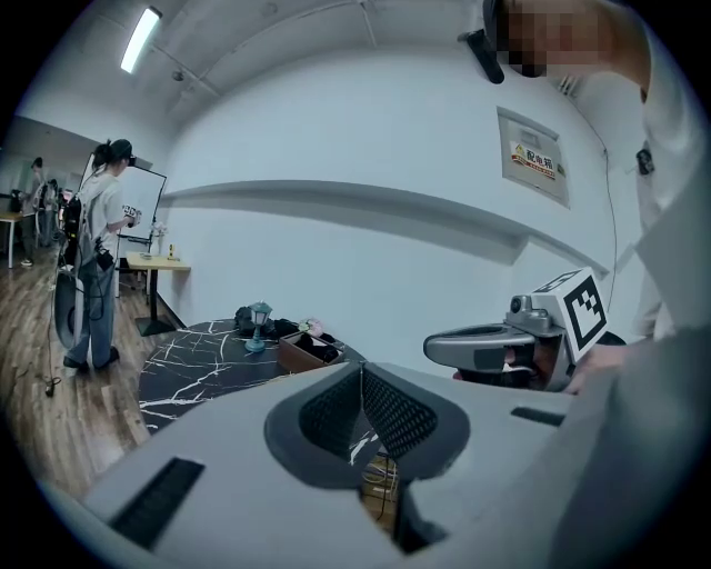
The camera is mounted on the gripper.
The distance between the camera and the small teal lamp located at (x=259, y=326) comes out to 21.6 inches.
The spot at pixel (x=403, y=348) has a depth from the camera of 31.2 inches.
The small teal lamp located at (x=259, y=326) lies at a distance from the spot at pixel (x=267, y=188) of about 35.8 inches.
